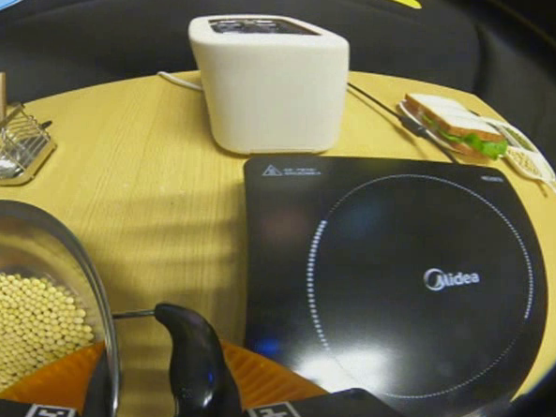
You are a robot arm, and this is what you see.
Does the white toaster @ 270,81 appear closer to the camera than the point at 54,293 in this picture?
A) Yes
B) No
B

distance from camera to the point at 227,245?
A) 14.5 cm
B) 21.5 cm
C) 32.0 cm
B

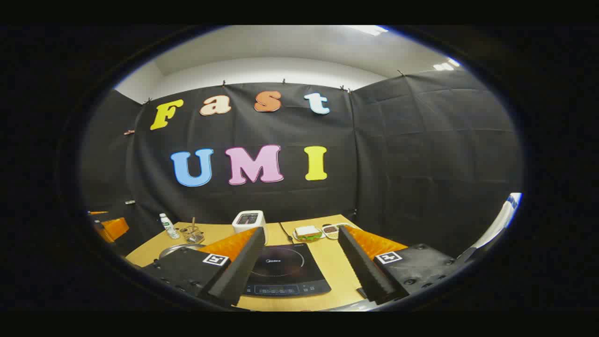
distance from camera to the point at 352,188?
A) 214.1 cm
B) 304.0 cm
C) 150.8 cm
D) 106.2 cm
D

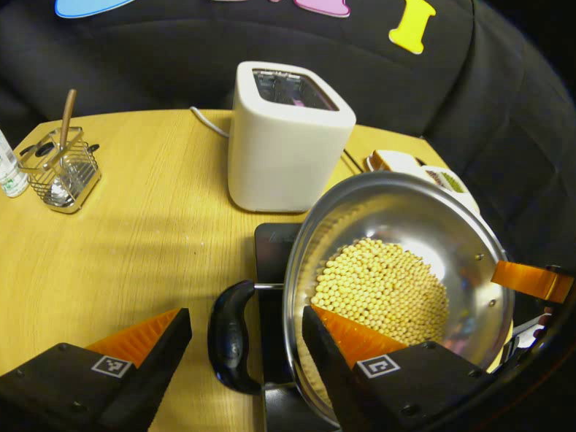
distance from camera to the white toaster @ 287,136?
A) 7.7 cm
B) 12.5 cm
C) 32.6 cm
D) 20.2 cm
D

